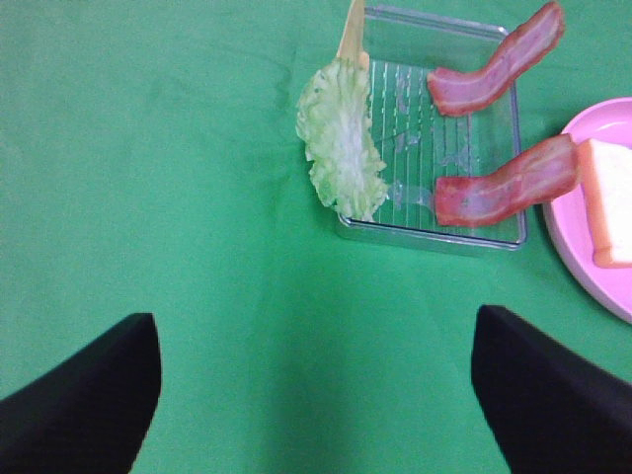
**Mirror the photo across its vertical centre line. From the lettuce, which way is the bacon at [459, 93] now, left or right?**
left

**In the camera's view, which direction should the gripper travel to reach the bacon, left or right?**
right

**If the frame stays fixed, which way must the picture move to put the pink plate at [606, 120] in the centre, left or right?**
left

